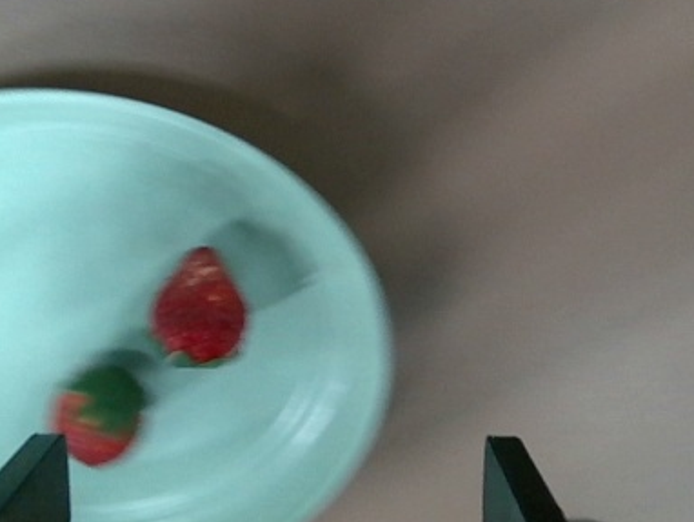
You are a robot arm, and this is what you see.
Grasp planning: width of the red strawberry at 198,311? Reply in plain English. Side to side, the width of the red strawberry at 198,311 is about 2.9 cm.
